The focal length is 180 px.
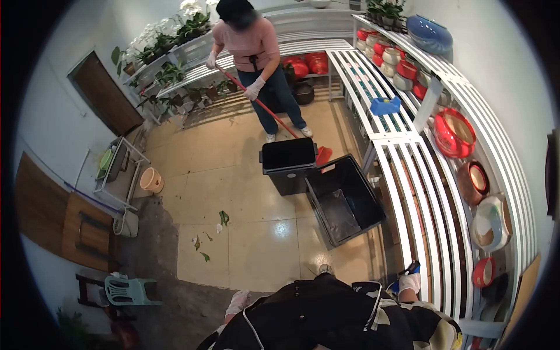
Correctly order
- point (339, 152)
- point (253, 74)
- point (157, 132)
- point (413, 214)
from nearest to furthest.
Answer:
point (413, 214) < point (253, 74) < point (339, 152) < point (157, 132)

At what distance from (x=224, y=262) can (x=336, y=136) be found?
1.544 m

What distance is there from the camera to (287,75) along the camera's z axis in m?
1.664

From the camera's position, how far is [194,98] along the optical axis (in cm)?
180.9

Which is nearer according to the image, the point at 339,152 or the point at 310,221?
the point at 310,221

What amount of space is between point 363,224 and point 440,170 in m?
0.724

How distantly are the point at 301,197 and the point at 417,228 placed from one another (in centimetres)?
98.2

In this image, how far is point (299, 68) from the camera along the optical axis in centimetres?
173.6

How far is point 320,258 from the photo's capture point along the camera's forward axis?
1216 mm

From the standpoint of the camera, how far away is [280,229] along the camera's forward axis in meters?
1.379

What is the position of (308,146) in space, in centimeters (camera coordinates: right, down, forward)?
(13.7, -17.7, 110.3)

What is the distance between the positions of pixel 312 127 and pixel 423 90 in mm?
1151

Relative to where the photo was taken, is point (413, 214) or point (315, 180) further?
point (315, 180)

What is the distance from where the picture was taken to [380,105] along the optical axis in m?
0.857

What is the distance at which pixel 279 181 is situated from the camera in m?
1.248

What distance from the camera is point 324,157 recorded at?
152.0 centimetres

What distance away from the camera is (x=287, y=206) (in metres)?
1.465

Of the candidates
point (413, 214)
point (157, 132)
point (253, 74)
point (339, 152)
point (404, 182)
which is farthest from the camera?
point (157, 132)

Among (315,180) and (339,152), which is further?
(339,152)

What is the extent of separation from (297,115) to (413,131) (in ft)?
3.573

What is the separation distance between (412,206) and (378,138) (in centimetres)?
39.5

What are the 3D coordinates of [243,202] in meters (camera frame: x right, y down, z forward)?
(-0.377, 0.245, 1.545)

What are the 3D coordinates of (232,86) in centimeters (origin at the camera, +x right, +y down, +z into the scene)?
(-63.2, -104.1, 185.8)
